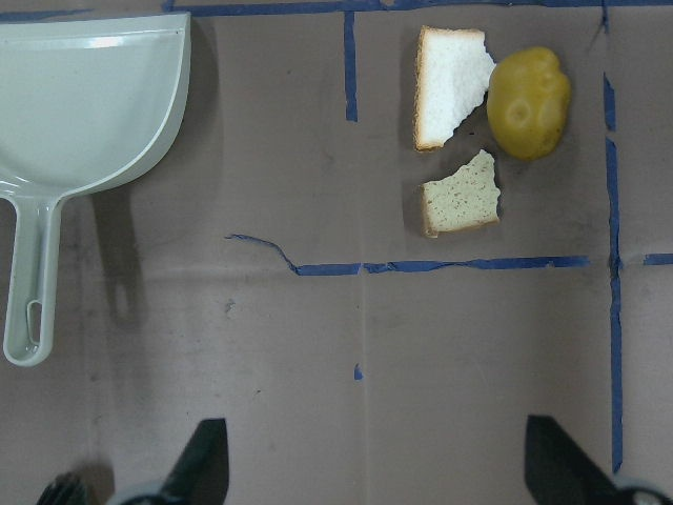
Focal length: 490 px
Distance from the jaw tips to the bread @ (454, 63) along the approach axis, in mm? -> Estimated 291 mm.
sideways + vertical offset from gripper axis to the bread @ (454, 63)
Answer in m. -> The gripper should go 0.089 m right and 0.192 m up.
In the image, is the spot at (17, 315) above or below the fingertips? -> In the image, the spot at (17, 315) is above the fingertips.
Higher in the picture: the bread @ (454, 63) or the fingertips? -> The bread @ (454, 63) is higher in the picture.
